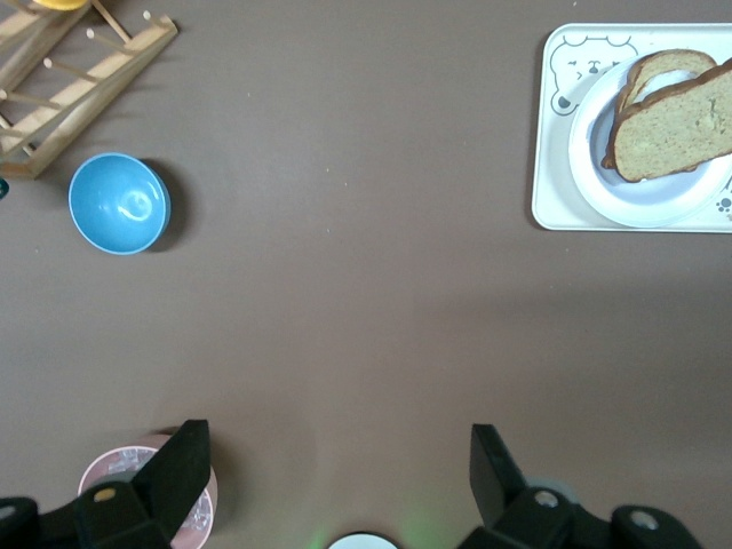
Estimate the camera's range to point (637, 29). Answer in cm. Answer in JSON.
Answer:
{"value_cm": 57.5}
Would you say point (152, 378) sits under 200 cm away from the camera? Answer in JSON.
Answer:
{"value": true}
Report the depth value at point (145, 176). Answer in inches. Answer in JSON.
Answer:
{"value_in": 24.0}
